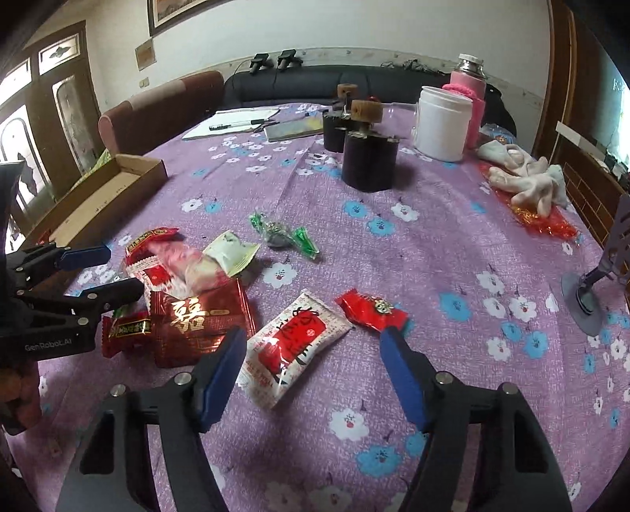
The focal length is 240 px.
The offset in depth of the surface at [439, 198] relative to the surface at [297, 329] is 4 inches.
When the surface at [223, 302] and the surface at [218, 182] are compared by distance to the camera, the closer is the surface at [223, 302].
The distance from the camera to the surface at [223, 250] is 7 inches.
From the viewpoint of this photo, the surface at [405, 212] is 9 inches away.
The z-distance from the camera to the surface at [187, 85] is 43 inches.
In the real scene, the surface at [405, 212] and the surface at [223, 250] are separated by 7 inches, point to point.
A string stretched from the surface at [187, 85] to the surface at [223, 302] would measure 68 inches.
